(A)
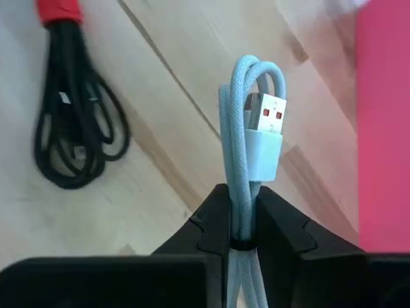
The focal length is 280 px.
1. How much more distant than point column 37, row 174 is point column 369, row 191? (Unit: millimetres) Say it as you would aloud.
Thirty-three millimetres.
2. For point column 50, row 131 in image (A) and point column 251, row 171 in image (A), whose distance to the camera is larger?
Point column 50, row 131 in image (A).
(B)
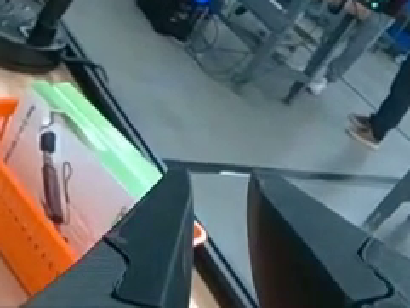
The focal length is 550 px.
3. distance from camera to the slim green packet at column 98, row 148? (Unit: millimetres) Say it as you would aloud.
Three hundred twenty-six millimetres.
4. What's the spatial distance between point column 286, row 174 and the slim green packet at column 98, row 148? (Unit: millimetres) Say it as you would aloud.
Two thousand five hundred sixty-eight millimetres.
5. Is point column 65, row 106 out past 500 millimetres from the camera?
Nope.
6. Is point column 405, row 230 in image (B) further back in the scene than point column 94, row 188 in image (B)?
Yep.
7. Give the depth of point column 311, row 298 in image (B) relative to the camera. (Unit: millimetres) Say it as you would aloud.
Seventy-one millimetres.
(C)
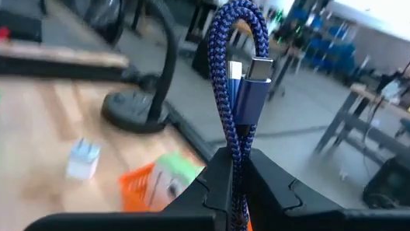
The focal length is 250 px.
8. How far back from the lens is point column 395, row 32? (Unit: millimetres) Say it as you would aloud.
Four thousand one hundred seventy millimetres.
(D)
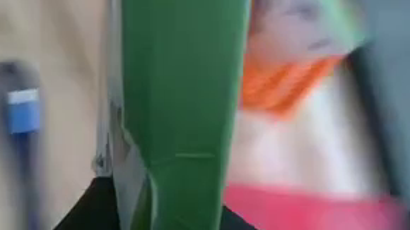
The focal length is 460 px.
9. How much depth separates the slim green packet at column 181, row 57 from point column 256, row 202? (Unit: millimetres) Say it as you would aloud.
Two hundred seventy-eight millimetres.
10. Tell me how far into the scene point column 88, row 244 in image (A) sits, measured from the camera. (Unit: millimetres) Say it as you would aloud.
One hundred seventy-eight millimetres.
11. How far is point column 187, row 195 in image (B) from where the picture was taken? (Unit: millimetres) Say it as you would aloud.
Ninety-two millimetres.
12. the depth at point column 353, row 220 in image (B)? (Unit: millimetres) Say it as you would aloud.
Two thousand eight hundred forty-four millimetres.
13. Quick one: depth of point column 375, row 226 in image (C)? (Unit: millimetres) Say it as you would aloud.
Thirty-three millimetres.
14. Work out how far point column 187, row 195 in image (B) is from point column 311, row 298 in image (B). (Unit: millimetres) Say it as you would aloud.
Twenty-nine millimetres.
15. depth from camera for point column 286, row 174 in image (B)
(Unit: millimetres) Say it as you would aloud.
Two thousand eight hundred forty-eight millimetres.
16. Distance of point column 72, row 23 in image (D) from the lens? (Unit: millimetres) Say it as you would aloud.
Two hundred ninety millimetres.
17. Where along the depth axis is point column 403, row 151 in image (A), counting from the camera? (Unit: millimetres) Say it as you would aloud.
Two hundred seven millimetres.
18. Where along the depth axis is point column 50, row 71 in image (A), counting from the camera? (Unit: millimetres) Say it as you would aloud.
One hundred fifty-four millimetres.
